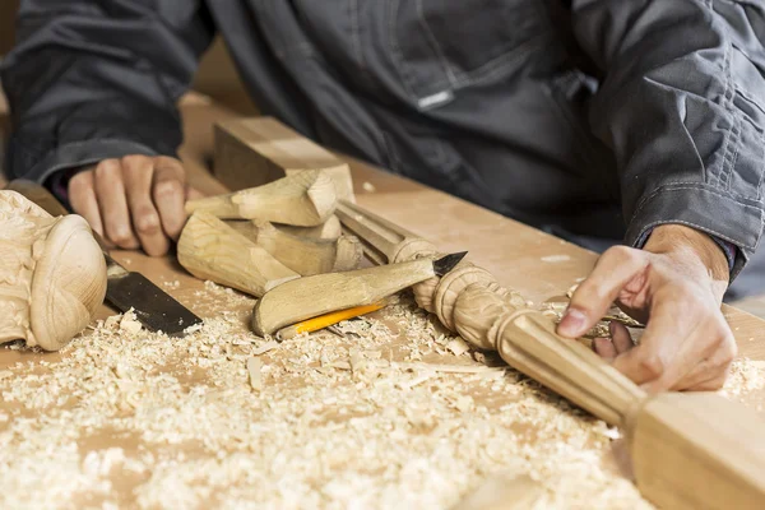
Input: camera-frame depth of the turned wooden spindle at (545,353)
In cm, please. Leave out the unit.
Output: 78.0
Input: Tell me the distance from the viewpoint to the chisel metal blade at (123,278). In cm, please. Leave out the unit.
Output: 96.4
